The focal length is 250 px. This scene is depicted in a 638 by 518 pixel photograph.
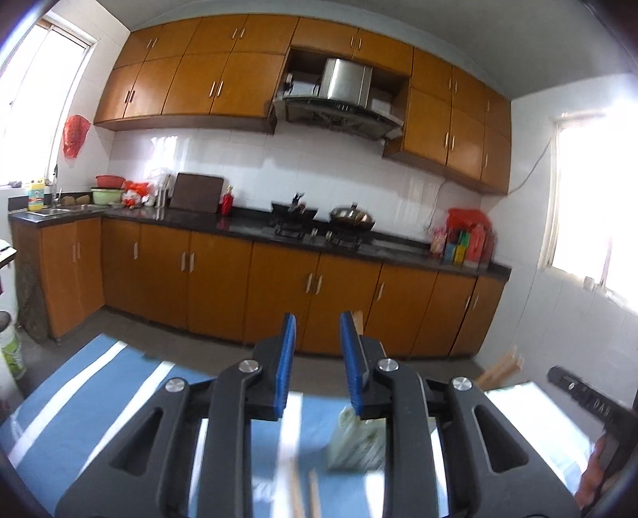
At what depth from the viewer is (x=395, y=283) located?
4.811 ft

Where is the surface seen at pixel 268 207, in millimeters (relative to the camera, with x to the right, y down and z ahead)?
(-383, -407, 1844)

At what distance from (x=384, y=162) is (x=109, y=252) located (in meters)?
2.214

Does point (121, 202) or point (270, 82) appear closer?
point (270, 82)

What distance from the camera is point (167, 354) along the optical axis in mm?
1196

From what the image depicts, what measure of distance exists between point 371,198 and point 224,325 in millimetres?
1448

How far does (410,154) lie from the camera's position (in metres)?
1.543

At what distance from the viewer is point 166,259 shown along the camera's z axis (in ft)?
4.224

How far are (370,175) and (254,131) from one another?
993mm

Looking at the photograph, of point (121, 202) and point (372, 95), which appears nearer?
point (121, 202)

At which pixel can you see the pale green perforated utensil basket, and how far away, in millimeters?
(355, 444), 236 millimeters

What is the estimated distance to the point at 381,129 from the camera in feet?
4.945

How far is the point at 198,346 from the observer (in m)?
1.367

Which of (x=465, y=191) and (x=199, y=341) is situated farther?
(x=465, y=191)

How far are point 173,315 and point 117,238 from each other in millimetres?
654

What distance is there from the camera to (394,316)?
1523 millimetres

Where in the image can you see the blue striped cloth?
(91, 403)

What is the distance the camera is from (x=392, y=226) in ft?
6.474

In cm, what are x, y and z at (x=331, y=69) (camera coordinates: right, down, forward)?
(9.6, -134.8, 134.3)
